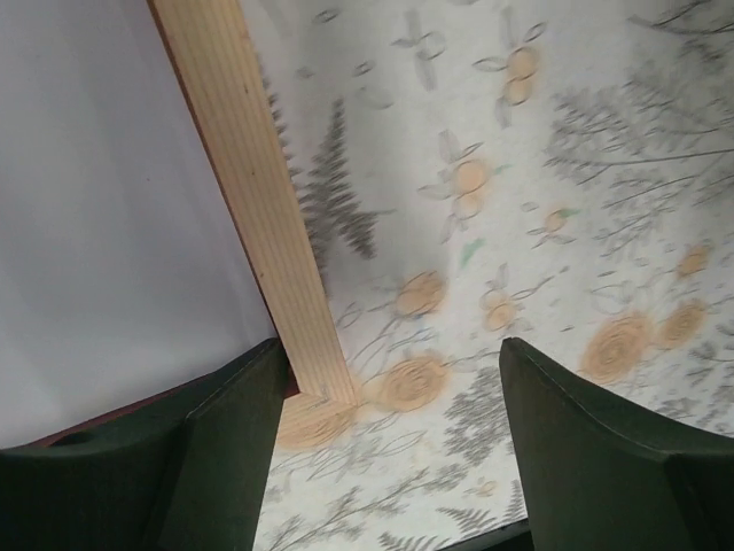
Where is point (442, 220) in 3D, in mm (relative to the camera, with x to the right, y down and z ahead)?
(25, -18, 161)

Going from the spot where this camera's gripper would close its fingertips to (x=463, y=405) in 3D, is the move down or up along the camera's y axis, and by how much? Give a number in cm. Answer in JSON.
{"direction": "down", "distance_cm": 3.5}

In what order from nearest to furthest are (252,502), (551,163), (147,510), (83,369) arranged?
(147,510)
(252,502)
(83,369)
(551,163)

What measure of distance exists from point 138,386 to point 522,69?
150 mm

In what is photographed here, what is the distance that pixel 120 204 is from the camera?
128 mm

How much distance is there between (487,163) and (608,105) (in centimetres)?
4.8

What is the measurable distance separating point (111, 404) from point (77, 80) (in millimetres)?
91

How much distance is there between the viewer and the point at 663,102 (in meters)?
0.169

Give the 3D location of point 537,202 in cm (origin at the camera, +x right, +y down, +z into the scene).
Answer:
(6.0, -2.6, 17.0)

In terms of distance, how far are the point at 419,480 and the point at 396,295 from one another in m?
0.100

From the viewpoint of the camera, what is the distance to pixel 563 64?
14.9 cm

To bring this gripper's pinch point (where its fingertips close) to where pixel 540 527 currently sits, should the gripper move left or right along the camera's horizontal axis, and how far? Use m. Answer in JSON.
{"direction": "right", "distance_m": 0.030}

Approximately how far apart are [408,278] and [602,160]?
8.2cm

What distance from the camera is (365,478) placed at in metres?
0.206

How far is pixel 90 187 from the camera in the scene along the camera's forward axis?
12.4 centimetres

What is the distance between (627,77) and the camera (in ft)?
0.521

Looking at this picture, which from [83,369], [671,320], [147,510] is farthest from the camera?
[671,320]

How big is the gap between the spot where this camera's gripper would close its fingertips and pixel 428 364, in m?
0.044

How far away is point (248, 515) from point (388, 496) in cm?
11.8

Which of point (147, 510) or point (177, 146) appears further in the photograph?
point (177, 146)

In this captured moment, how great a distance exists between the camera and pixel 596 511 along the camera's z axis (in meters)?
0.075

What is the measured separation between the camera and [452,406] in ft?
0.669

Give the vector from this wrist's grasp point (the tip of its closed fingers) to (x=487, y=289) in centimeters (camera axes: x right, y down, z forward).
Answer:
(3.6, -1.5, 3.2)

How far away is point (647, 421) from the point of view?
78 mm

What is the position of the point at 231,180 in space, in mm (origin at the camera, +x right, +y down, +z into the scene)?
(-32, -23, 121)

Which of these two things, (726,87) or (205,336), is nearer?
(205,336)
